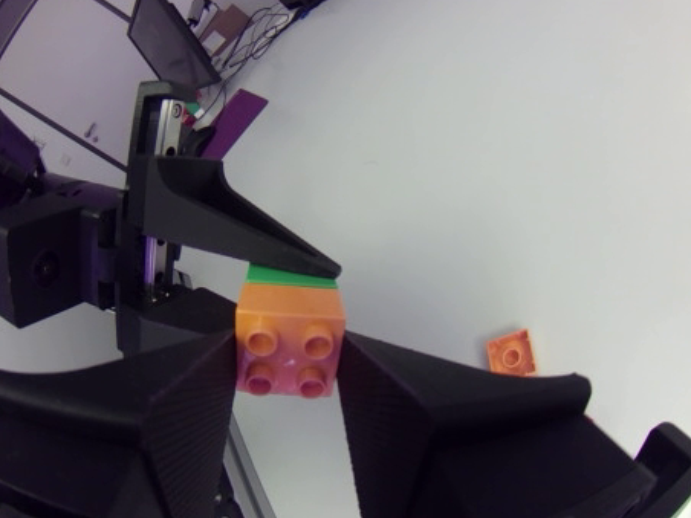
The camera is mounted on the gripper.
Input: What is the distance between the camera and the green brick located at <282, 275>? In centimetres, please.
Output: The camera is 11.9 centimetres from the green brick located at <282, 275>.
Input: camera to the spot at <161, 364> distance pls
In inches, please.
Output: Looks like 2.3 inches.
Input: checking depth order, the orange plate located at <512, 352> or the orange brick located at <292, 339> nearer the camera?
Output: Going with the orange brick.
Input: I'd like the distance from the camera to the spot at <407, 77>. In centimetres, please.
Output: Estimated at 42.6 centimetres.
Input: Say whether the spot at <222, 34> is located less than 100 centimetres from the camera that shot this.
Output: no
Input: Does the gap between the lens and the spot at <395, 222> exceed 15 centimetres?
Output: yes
